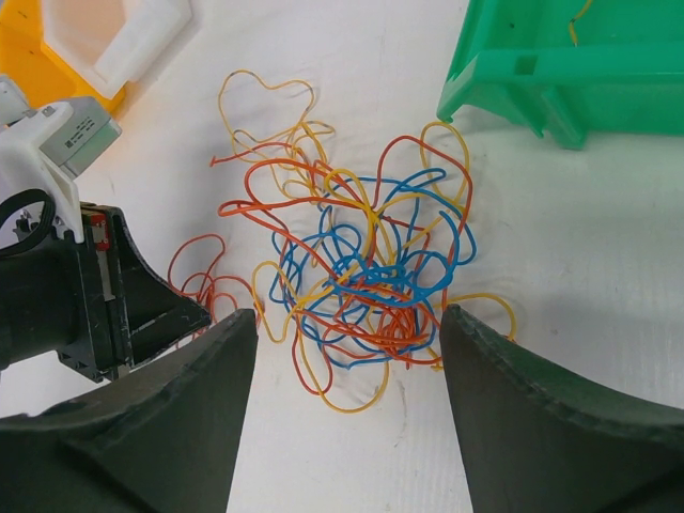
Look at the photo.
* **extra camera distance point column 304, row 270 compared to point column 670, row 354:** 0.12m
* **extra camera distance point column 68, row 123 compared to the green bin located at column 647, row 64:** 0.12m
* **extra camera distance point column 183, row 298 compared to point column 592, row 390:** 0.25m
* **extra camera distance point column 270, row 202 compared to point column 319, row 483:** 0.05m
